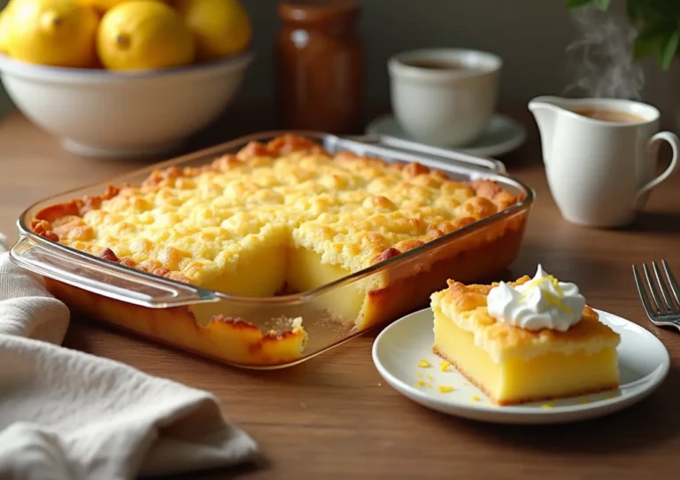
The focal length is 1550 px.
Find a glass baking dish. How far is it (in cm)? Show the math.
Position in the image: (286, 312)
Edge pixels: (59, 298), (520, 241)
Size in the image = sqrt((520 - 59)**2 + (298 - 241)**2) = 465 px
Real size ~ 29.5 cm
Distance from the camera = focal length * real size / size in the image = 1550 * 29.5 / 465 = 98.3 cm
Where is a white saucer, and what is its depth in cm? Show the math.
Position in the image: (476, 405)
Edge pixels: (378, 370), (662, 378)
Size in the image = sqrt((662 - 378)**2 + (378 - 370)**2) = 284 px
Real size ~ 16.9 cm
Distance from the camera = focal length * real size / size in the image = 1550 * 16.9 / 284 = 92.2 cm
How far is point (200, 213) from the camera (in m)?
1.09
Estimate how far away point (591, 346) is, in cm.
89.6
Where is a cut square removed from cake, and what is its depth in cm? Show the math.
Position in the image: (525, 339)
Edge pixels: (435, 318), (617, 362)
Size in the image = sqrt((617 - 435)**2 + (362 - 318)**2) = 187 px
Real size ~ 10.9 cm
Distance from the camera = focal length * real size / size in the image = 1550 * 10.9 / 187 = 90.3 cm
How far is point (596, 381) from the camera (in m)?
0.90
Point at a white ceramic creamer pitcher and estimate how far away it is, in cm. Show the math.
Position in the image: (601, 157)
Edge pixels: (548, 96), (644, 206)
Size in the image = sqrt((644 - 548)**2 + (206 - 96)**2) = 146 px
Real size ~ 11.1 cm
Distance from the camera = focal length * real size / size in the image = 1550 * 11.1 / 146 = 117.8 cm
